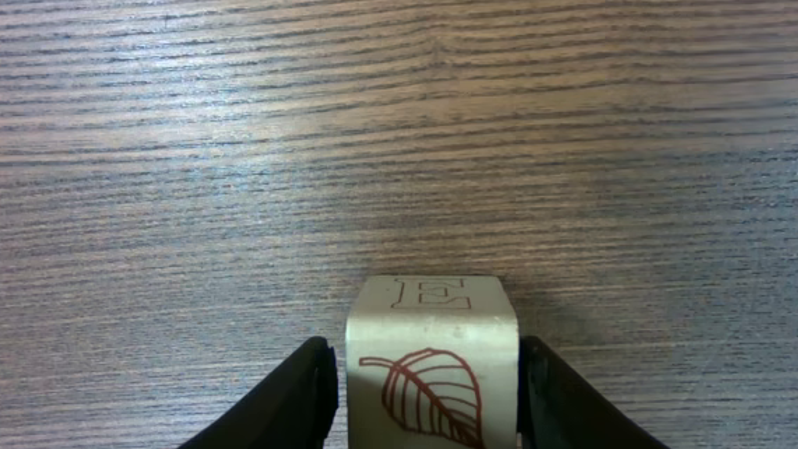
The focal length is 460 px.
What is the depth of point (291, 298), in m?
0.111
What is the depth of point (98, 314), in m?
0.114
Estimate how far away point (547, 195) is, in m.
0.106
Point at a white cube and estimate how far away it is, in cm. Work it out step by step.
Location: (431, 326)
Edges: (347, 362), (516, 362)
Span in pixels = 516 - 347 = 169 px
True span ≈ 2.9 cm
Distance = focal length × true span / span in pixels = 460 × 2.9 / 169 = 7.9 cm
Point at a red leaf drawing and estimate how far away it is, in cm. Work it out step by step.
Location: (431, 386)
Edges: (383, 404), (479, 397)
Span in pixels = √((479 - 383)² + (404 - 397)²) = 96 px
True span ≈ 1.7 cm
Distance = focal length × true span / span in pixels = 460 × 1.7 / 96 = 8.1 cm
